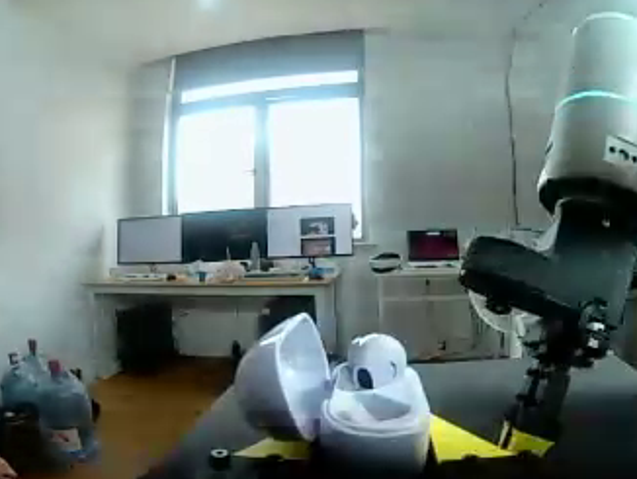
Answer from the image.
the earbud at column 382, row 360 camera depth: 11 cm
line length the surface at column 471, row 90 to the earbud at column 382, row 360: 306 cm
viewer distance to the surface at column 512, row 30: 265 cm
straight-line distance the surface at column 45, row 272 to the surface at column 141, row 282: 68 cm
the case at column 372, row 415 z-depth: 10 cm
